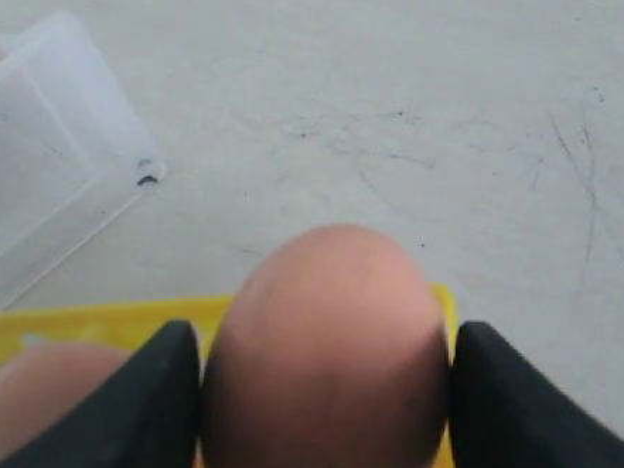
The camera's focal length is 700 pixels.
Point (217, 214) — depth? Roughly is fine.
26 cm
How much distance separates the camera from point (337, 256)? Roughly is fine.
11 cm
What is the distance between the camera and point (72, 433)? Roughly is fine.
8 cm
